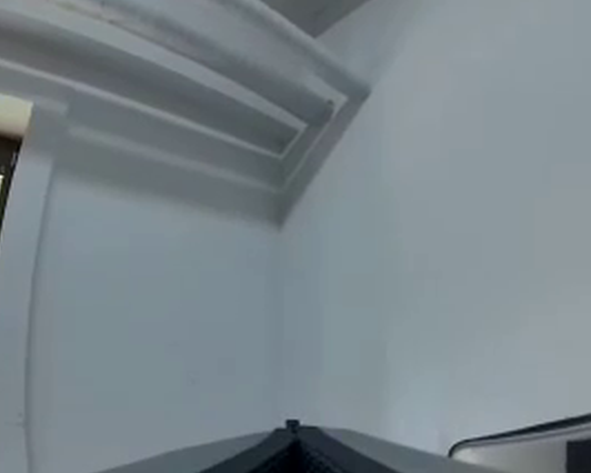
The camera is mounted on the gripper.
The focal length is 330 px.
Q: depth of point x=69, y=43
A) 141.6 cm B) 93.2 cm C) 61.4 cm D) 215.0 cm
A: B
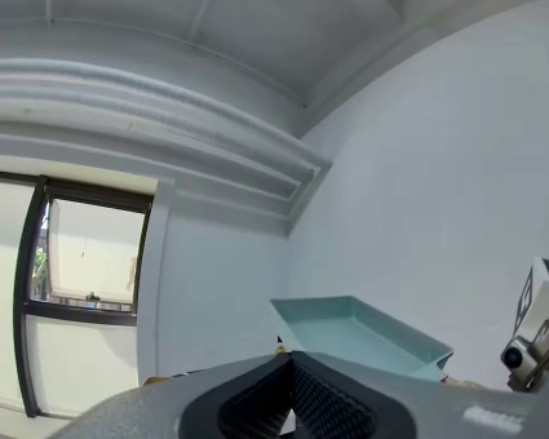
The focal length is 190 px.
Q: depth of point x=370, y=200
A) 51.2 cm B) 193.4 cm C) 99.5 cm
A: C
